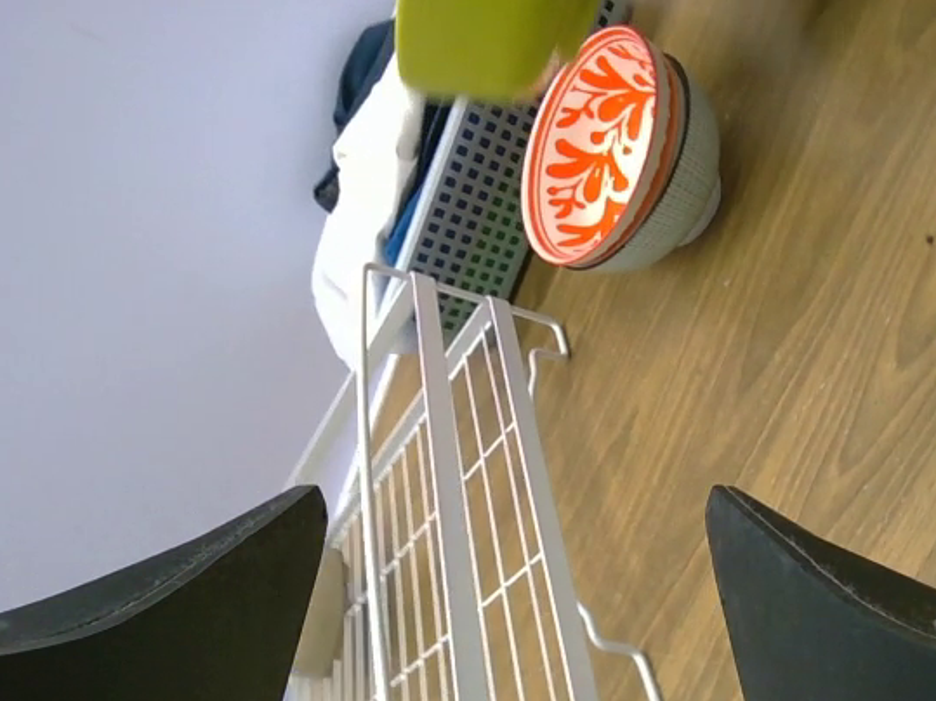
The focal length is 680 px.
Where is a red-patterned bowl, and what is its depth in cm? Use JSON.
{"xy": [598, 139], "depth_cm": 37.9}
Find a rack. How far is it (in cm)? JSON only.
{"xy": [471, 639], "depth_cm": 27.5}
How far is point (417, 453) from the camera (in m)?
0.61
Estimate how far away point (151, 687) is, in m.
0.09
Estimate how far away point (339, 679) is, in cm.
57.2
